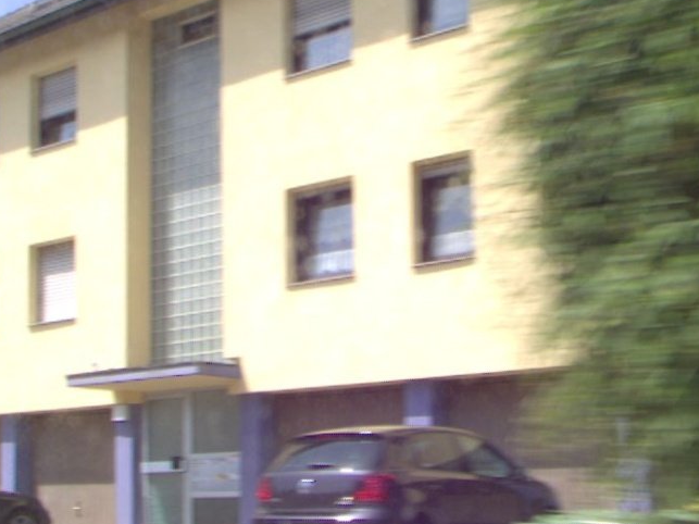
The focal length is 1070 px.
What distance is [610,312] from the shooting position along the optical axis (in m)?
2.97

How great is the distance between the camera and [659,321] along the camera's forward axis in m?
2.91

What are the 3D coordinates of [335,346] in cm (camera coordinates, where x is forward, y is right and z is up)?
(1402, -19, -107)

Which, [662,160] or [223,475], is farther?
[223,475]

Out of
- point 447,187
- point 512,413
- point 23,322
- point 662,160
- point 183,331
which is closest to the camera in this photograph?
point 662,160

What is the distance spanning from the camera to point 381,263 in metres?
13.8

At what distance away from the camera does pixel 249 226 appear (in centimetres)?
1517

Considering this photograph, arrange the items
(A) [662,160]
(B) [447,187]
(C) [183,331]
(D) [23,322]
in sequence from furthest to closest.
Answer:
(D) [23,322]
(C) [183,331]
(B) [447,187]
(A) [662,160]

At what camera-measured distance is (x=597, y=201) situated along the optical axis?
3170 millimetres

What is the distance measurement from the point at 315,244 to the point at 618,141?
39.5ft

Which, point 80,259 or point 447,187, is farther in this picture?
point 80,259

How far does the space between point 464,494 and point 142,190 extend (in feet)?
29.1

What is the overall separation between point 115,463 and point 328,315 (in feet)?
16.4

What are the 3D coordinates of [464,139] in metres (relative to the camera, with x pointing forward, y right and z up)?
(3.43, 0.36, 0.37)

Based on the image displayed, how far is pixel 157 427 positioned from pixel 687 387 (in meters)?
14.3

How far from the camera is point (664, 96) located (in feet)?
9.63

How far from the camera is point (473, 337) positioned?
12825 mm

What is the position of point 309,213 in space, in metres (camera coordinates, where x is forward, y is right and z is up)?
(14.98, -0.56, 0.62)

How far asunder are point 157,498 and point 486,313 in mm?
6472

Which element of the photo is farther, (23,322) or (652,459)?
(23,322)

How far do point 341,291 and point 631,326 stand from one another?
1127 centimetres

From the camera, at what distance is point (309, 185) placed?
14.7 m

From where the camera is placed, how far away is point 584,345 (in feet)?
10.1
